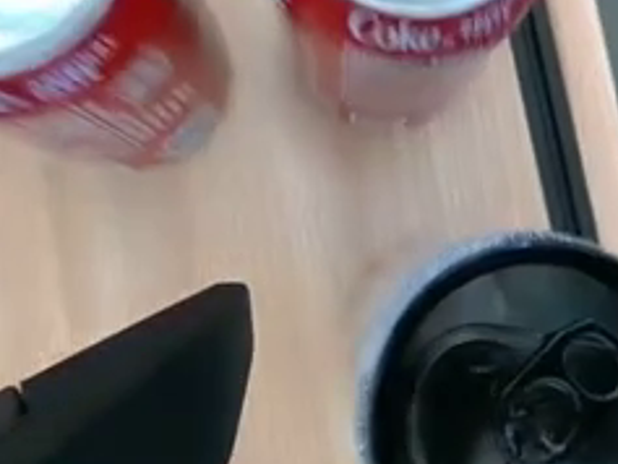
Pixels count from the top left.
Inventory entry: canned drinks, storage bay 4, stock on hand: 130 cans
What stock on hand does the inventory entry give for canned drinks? 130 cans
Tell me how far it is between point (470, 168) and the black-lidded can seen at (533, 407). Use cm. 16.8
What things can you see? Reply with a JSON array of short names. ["red can", "red can", "can with black lid", "wood-toned surface", "dark strip", "black gripper part"]
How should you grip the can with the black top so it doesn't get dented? Around its sides, with gentle force.
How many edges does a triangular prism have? A triangular prism has nine edges.
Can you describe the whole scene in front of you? Three drink cans stand on a light wood-toned surface, two of them red at the top and one with a black lid at the lower right. A dark strip runs along the right side of the surface. A black gripper part reaches in from the lower left.
